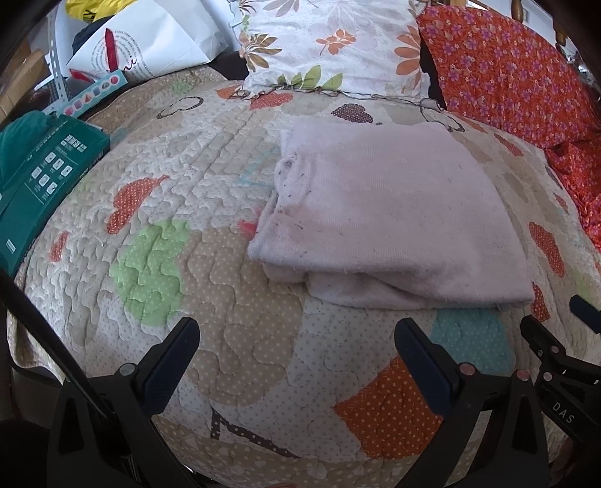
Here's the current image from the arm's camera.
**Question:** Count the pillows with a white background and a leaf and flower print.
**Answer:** There is one such pillow.

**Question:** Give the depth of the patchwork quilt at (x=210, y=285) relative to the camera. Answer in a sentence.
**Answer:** As far as I can tell, the patchwork quilt at (x=210, y=285) is 15.8 cm from the camera.

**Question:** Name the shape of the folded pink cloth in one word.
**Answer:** Rectangular

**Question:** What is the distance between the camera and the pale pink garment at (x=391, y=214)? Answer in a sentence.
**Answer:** Measured from the camera, the pale pink garment at (x=391, y=214) is 14.6 cm away.

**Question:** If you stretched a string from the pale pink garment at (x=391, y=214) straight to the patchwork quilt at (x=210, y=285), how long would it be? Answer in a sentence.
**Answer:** The pale pink garment at (x=391, y=214) and the patchwork quilt at (x=210, y=285) are 13.6 cm apart.

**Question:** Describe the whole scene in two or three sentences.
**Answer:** A folded pale pink cloth lies on a beige quilted cover with colourful appliqué patches. Behind it are a white pillow with a leaf and flower print and a red floral fabric, while a teal box and a white bag sit to the left. Black gripper fingers are visible along the bottom of the view.

